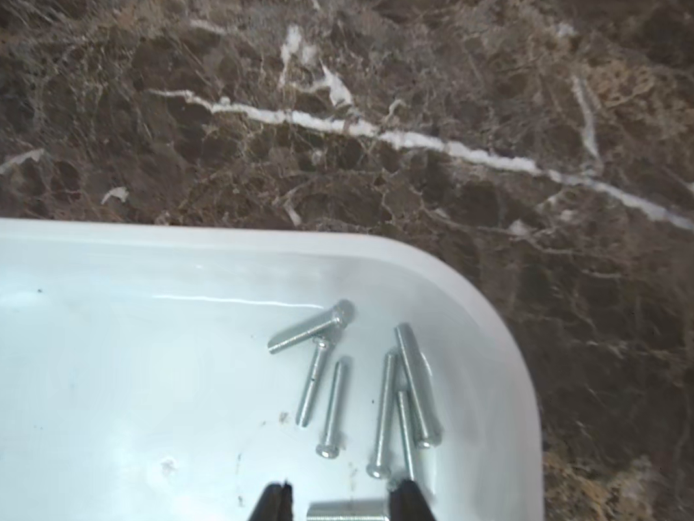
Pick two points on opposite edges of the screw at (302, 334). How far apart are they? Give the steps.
Actual size: about 3.8 cm
Endpoints: (269, 352), (353, 308)
Apparent size = sqrt((353 - 269)^2 + (352 - 308)^2) = 95 px
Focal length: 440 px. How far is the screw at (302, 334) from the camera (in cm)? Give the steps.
Distance = focal length * actual size / apparent size = 440 * 3.8 / 95 = 17.6 cm
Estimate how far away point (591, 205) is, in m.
0.177
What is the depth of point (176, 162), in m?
0.196
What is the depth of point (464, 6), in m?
0.192
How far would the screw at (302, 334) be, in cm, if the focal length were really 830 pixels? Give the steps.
Distance = focal length * actual size / apparent size = 830 * 3.8 / 95 = 33.2 cm
